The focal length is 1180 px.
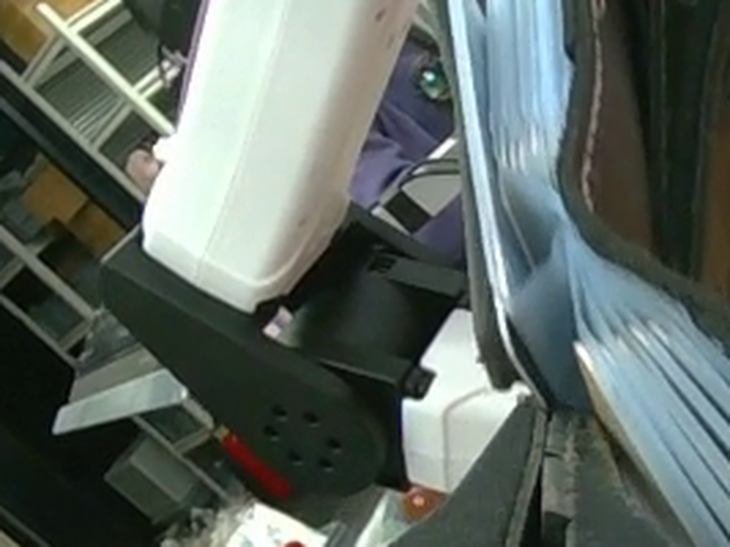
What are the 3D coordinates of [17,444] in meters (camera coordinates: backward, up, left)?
(-4.389, -0.595, 1.164)

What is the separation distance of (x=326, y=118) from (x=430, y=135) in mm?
385

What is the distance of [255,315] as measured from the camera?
438 millimetres

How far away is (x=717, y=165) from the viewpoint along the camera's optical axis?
0.17 m

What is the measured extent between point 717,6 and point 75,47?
4.47m

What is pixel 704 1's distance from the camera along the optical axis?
0.17 meters

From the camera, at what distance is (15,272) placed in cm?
468.6

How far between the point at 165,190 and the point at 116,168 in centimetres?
426.4

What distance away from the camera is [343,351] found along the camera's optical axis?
44.0 centimetres

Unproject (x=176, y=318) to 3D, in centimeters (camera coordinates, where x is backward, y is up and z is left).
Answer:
(-43.7, -1.6, 6.3)

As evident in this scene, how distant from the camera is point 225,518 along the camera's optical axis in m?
4.05

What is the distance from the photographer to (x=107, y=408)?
0.77 meters

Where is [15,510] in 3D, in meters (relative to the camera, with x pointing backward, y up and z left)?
(-4.219, -0.791, 1.128)

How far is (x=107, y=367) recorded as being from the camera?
816 mm

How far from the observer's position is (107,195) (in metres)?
4.59

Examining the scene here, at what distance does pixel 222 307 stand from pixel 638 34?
0.28 metres
